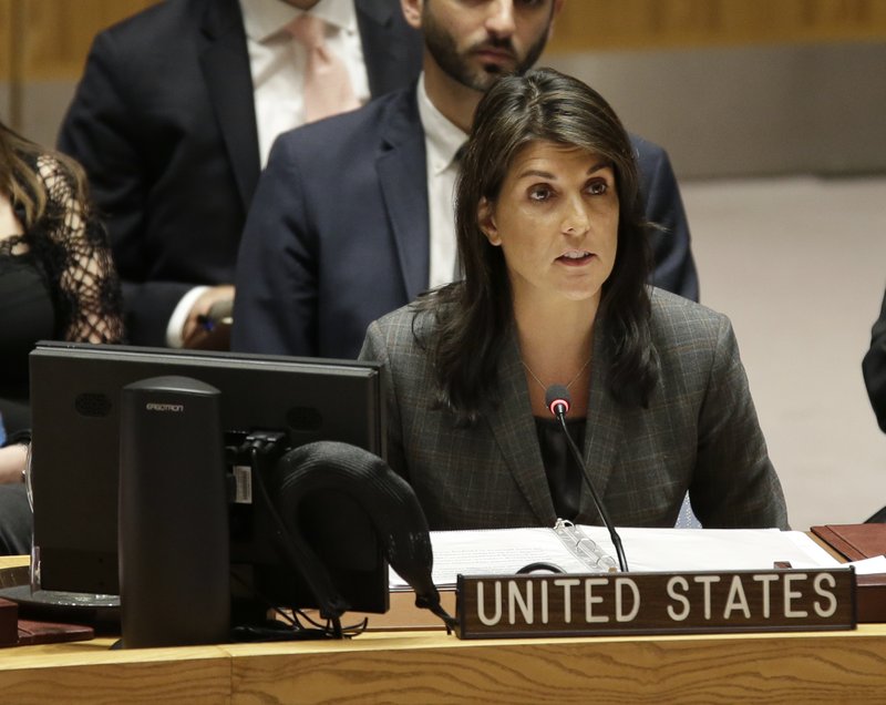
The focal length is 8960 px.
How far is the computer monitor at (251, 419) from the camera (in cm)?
876.8
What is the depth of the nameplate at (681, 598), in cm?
862.9
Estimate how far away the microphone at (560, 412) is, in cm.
903.3
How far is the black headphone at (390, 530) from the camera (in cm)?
867.6
